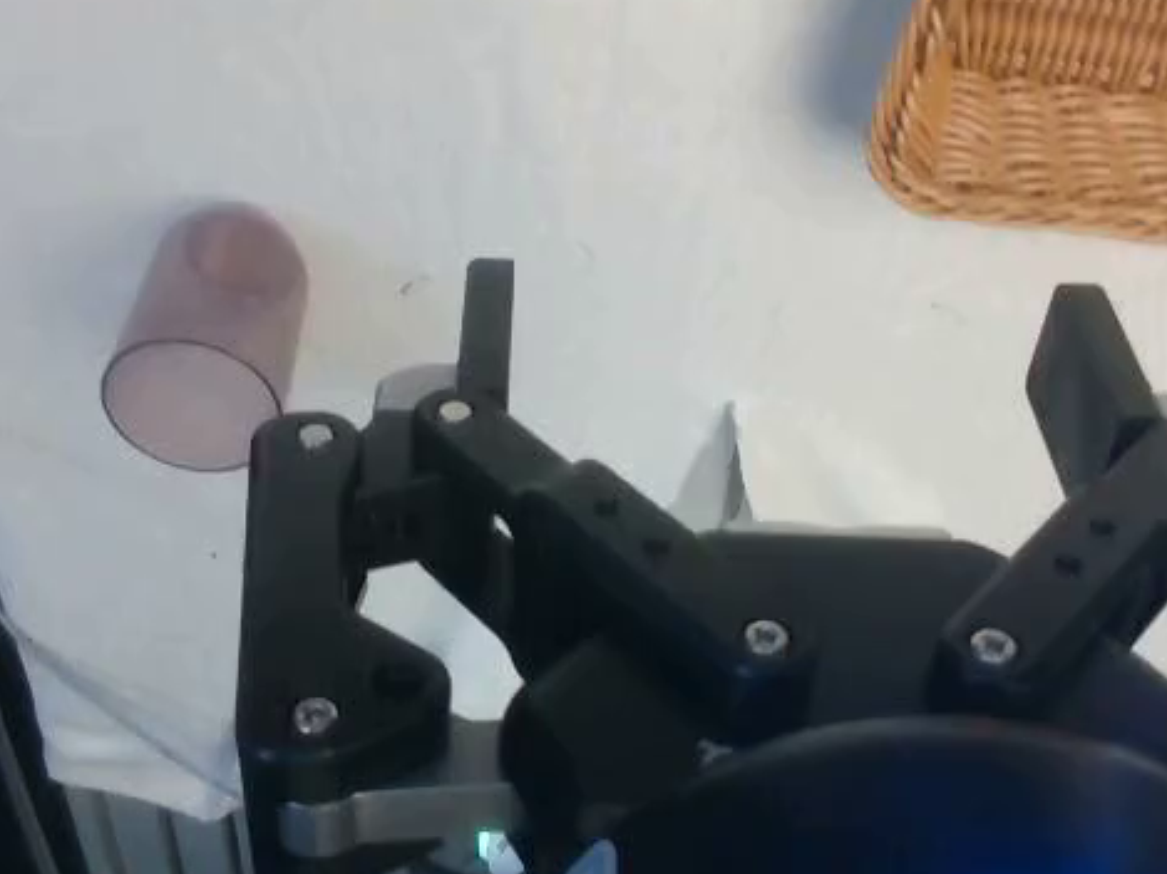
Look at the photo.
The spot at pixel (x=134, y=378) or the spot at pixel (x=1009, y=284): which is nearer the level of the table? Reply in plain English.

It's the spot at pixel (x=1009, y=284).

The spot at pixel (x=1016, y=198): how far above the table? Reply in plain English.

Its height is 6.7 cm.

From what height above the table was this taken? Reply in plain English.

It's 52.1 cm up.

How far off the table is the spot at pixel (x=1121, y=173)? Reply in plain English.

Its height is 5.2 cm.

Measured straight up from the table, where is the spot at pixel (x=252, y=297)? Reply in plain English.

Its height is 4.6 cm.

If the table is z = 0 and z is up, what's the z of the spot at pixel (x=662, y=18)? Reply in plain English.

Its height is 0.0 cm.

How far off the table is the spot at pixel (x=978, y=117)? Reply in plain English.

Its height is 3.0 cm.

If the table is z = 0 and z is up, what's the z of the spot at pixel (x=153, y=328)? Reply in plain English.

Its height is 8.7 cm.

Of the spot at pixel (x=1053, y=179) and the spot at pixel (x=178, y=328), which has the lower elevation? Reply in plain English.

It's the spot at pixel (x=1053, y=179).

